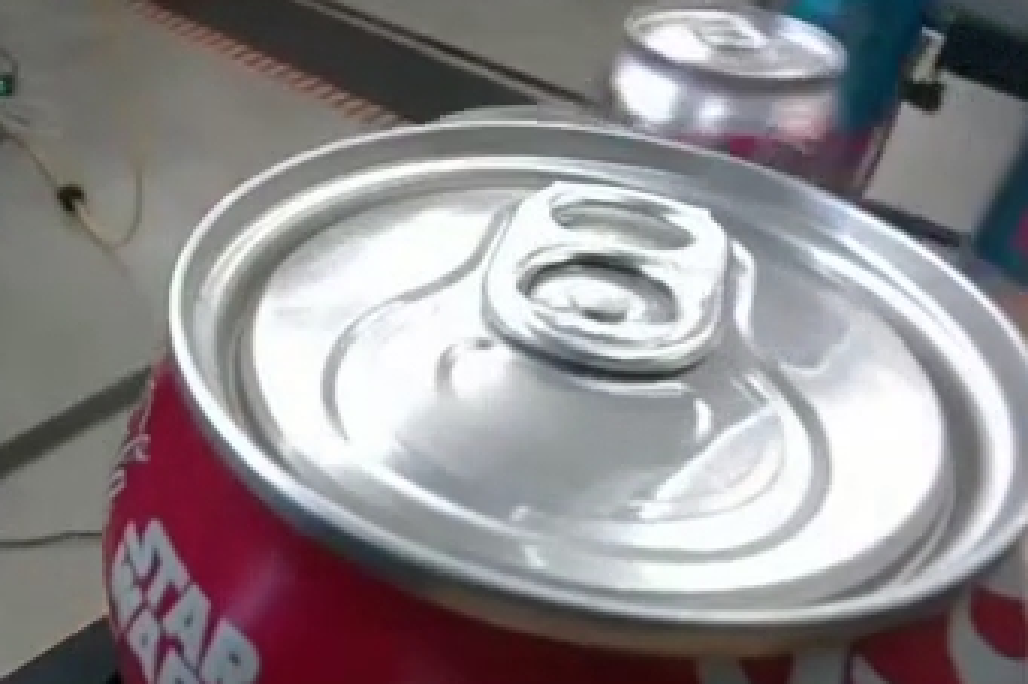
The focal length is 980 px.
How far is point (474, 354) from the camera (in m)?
0.071
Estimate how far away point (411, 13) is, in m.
3.398
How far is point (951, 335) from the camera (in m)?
0.078
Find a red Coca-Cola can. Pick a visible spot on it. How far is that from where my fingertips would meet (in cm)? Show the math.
Where the fingertips would meet: at (491, 633), depth ≈ 11.0 cm
Red Coca-Cola can: at (583, 477), depth ≈ 6.4 cm
Forward = object depth - fingertip depth = 6.4 - 11.0 = -4.6 cm
Right of the fingertips ≈ 0.2 cm
Down from the fingertips ≈ -1.8 cm
Straight-line distance = √(forward² + right² + down²) = √((-4.6)² + 0.2² + (-1.8)²) = 4.9 cm
